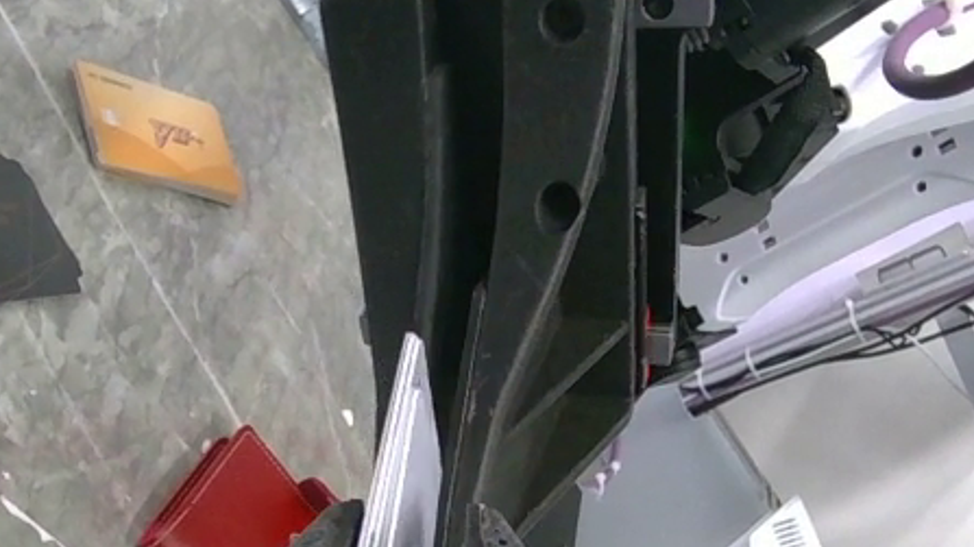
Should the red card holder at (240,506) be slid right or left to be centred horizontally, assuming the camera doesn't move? right
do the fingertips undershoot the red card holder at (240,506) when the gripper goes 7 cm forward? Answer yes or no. yes
